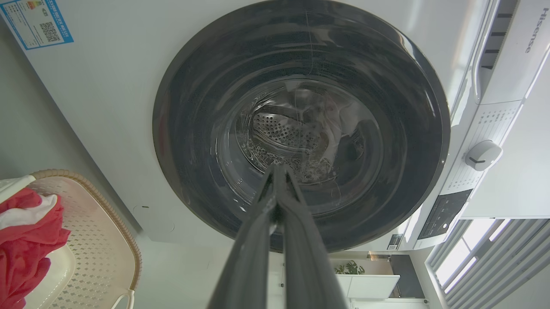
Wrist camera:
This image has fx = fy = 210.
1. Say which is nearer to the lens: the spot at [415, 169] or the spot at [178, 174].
The spot at [415, 169].
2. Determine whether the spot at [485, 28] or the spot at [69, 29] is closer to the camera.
The spot at [485, 28].
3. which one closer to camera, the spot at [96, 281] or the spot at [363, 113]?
The spot at [363, 113].
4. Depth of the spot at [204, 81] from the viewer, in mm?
299 millimetres.
